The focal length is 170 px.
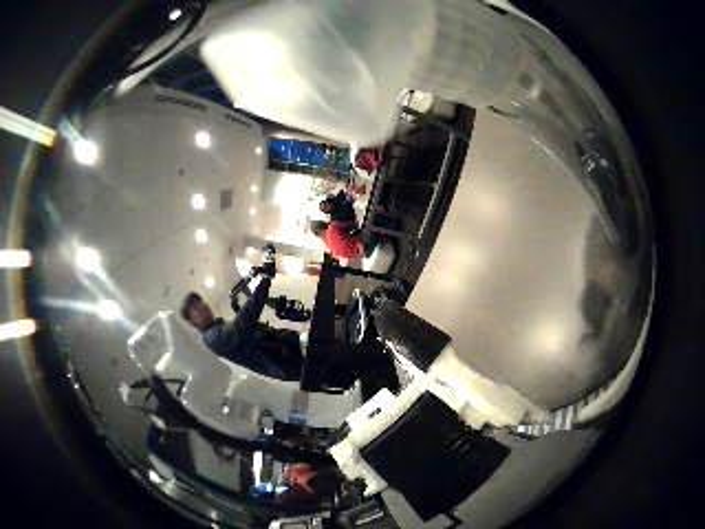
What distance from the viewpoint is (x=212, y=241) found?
371.9 cm

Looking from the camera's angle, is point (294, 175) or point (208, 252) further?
point (294, 175)

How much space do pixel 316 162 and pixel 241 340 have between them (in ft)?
20.087

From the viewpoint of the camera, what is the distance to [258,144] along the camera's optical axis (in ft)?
14.344

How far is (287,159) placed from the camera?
209.16 inches

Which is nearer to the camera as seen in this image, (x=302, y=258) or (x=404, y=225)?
(x=404, y=225)

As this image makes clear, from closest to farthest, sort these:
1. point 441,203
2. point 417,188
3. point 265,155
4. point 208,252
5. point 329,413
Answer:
point 329,413
point 441,203
point 417,188
point 208,252
point 265,155

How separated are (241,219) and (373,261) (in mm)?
5091

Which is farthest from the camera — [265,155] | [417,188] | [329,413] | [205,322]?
[265,155]

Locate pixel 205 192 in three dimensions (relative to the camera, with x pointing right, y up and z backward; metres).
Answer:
(-3.506, 1.625, -3.011)

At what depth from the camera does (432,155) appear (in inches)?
54.43

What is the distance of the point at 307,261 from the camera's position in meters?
6.291

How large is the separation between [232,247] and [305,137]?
4.208 m

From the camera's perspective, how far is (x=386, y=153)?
991 mm

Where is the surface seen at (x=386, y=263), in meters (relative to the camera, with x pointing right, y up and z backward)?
(0.390, -0.033, -1.862)

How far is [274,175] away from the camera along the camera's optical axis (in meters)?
5.467

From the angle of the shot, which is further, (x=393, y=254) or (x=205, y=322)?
(x=393, y=254)

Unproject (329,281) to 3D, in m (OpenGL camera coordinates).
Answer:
(-0.138, -0.126, -1.017)

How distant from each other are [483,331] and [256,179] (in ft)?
21.841

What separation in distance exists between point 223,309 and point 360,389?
6262 millimetres

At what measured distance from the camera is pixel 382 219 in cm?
205.2

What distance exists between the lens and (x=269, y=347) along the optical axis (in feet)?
2.809

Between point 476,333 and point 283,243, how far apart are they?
6.612 m
